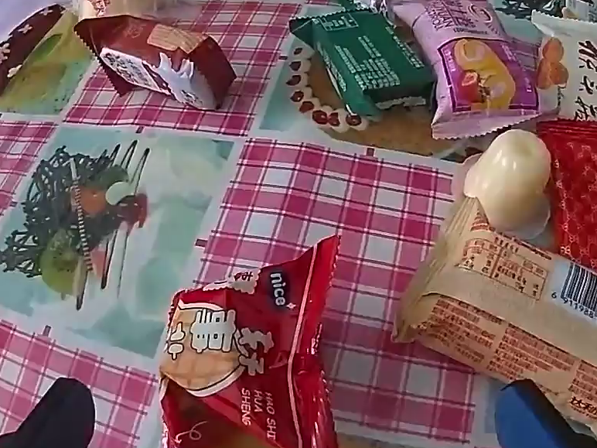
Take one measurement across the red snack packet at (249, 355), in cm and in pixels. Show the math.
Real size: about 4.6 cm
Opposite edges: (161, 356), (317, 355)
Apparent size = sqrt((317 - 161)^2 + (356 - 355)^2) = 156 px
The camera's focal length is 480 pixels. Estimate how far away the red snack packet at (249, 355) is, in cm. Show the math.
Distance from the camera = focal length * real size / apparent size = 480 * 4.6 / 156 = 14.2 cm
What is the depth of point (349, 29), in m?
0.234
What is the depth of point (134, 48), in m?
0.218
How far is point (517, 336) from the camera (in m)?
0.149
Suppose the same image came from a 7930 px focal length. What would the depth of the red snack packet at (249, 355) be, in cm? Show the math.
Distance from the camera = focal length * real size / apparent size = 7930 * 4.6 / 156 = 233.8 cm
